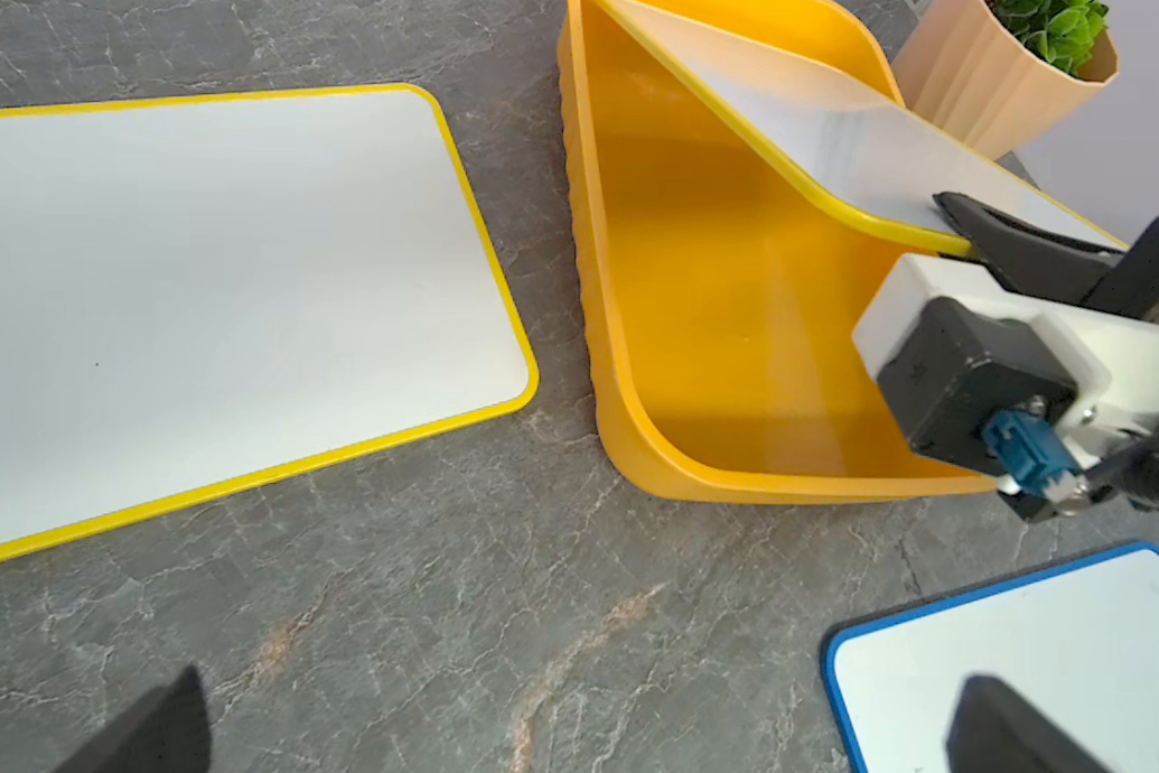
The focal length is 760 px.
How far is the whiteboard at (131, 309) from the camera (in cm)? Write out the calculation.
True size ≈ 21.0 cm
Edges: (72, 105), (188, 503)
Size in pixels = √((188 − 72)² + (503 − 105)²) = 415 px
Depth = focal length × true size ÷ size in pixels = 760 × 21.0 ÷ 415 = 38.5 cm
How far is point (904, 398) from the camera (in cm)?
18.1
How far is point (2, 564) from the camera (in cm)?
29.9
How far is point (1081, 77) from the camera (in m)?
0.565
